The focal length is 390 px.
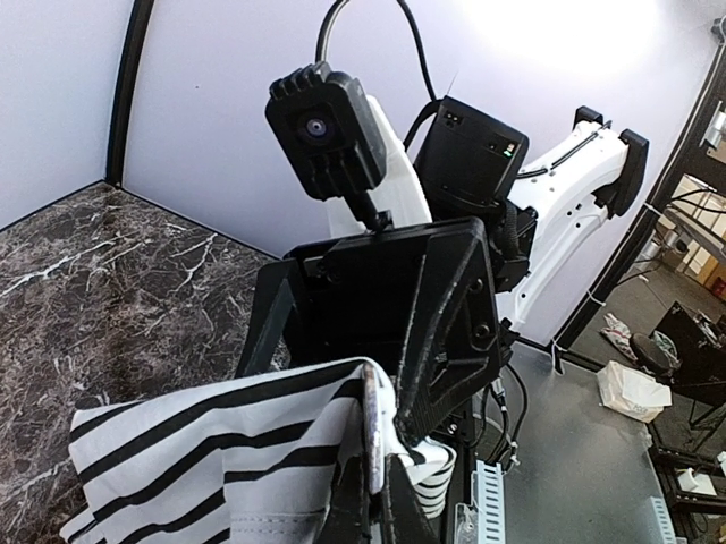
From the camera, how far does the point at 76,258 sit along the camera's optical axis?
0.48 meters

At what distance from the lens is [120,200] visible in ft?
2.10

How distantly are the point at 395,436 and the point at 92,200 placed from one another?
2.420 feet

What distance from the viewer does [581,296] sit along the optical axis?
0.66m

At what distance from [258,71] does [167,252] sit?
0.34 m

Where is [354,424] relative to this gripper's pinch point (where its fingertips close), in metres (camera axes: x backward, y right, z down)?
(0.000, -0.003, -0.016)

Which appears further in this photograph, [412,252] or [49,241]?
[49,241]

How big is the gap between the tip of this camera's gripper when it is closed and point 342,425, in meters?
0.02

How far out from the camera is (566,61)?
48.8cm

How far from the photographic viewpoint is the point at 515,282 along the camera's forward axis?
0.28 meters

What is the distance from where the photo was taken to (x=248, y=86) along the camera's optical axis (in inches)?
24.01

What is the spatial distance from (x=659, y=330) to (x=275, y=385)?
158.87 inches

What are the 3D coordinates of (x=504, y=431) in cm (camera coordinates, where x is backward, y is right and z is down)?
(-49.7, 20.9, 23.0)

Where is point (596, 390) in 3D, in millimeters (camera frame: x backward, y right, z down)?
(-676, 494, 249)

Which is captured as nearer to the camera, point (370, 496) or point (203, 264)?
point (370, 496)

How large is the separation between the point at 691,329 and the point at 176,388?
12.763 feet

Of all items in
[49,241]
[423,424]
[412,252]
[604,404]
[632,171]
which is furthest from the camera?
[604,404]

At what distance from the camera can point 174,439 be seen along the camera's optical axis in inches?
4.38

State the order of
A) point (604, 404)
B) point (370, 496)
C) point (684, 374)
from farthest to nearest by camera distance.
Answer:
1. point (684, 374)
2. point (604, 404)
3. point (370, 496)

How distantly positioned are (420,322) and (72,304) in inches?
19.20

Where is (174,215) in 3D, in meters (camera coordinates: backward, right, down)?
(-0.662, -0.339, -0.100)

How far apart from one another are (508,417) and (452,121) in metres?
0.48

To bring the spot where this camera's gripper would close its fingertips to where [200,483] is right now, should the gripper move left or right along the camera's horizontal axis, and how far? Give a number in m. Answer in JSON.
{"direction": "left", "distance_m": 0.054}

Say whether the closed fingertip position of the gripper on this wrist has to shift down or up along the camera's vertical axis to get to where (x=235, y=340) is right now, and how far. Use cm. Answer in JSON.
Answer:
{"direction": "down", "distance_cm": 3.8}

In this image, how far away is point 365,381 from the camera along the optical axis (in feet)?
0.31

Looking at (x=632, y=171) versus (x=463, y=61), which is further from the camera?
(x=463, y=61)

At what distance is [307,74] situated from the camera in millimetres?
132
